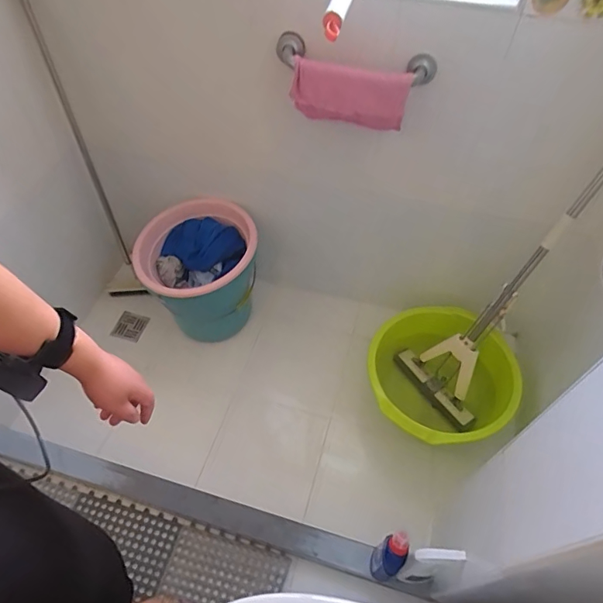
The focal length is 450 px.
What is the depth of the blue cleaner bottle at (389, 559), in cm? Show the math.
Endpoints: (406, 534), (373, 578)
Real size ≈ 11.6 cm
Size in pixels = √((406 − 373)² + (578 − 534)²) = 55 px
Depth = focal length × real size / size in pixels = 450 × 11.6 / 55 = 94.9 cm
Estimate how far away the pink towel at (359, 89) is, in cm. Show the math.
Endpoints: (290, 86), (406, 103)
Real size ≈ 24.0 cm
Size in pixels = √((406 − 290)² + (103 − 86)²) = 117 px
Depth = focal length × real size / size in pixels = 450 × 24.0 / 117 = 92.3 cm
